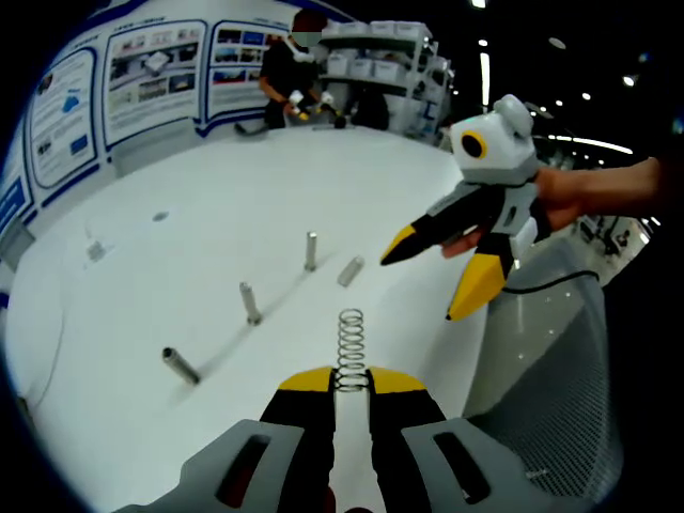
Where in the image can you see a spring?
(351, 343)

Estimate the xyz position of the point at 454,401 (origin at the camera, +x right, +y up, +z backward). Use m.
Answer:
(0.114, -0.146, -0.184)

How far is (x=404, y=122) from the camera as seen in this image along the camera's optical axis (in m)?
2.04

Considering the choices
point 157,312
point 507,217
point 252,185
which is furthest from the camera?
point 252,185

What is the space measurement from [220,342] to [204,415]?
82 mm

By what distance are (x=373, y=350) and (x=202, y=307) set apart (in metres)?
0.20

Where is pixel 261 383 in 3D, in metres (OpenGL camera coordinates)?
(-0.079, -0.114, -0.181)

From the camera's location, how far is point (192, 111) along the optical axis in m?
1.37

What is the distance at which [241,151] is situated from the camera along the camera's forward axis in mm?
720

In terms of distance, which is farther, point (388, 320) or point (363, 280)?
point (363, 280)

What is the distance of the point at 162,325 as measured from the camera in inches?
7.73

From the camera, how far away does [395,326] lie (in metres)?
0.25

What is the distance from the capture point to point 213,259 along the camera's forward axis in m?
0.29

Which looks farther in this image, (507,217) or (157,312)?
(157,312)

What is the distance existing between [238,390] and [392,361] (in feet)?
0.52

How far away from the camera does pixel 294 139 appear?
0.93 meters

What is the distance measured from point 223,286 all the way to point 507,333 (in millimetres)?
386

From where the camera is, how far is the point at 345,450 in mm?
144
